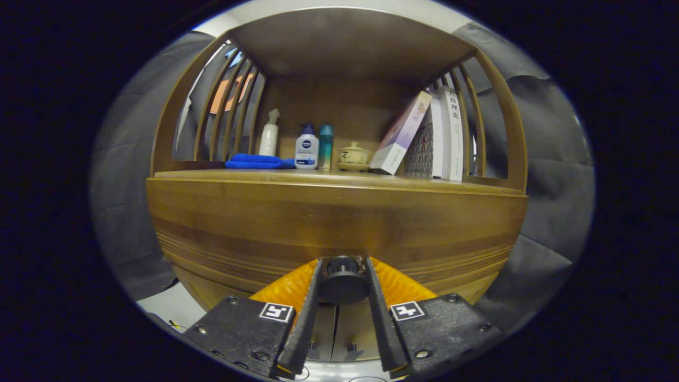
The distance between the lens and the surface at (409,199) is 13.5 centimetres.
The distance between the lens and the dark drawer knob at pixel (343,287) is 10.5 centimetres.
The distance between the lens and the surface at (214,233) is 13.1 centimetres.
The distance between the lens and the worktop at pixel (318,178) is 13.4 centimetres.
